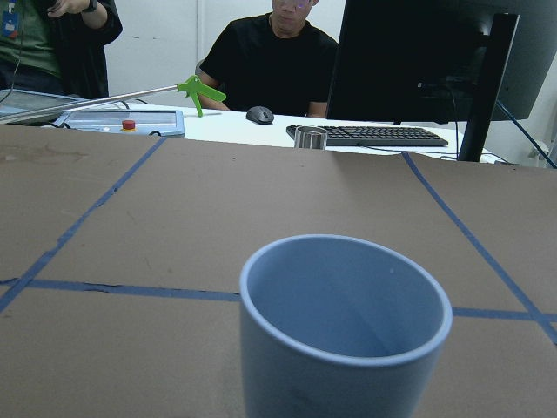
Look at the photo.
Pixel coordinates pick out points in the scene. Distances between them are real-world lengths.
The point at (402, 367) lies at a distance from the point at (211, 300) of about 20.3 centimetres.
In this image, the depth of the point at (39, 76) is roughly 148.2 centimetres.
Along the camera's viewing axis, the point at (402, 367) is 12.1 centimetres out.
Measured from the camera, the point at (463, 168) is 65.1 centimetres away.
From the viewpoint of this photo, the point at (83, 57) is 158.0 centimetres away.
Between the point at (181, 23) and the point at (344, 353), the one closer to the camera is the point at (344, 353).
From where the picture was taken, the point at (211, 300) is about 30.3 centimetres away.
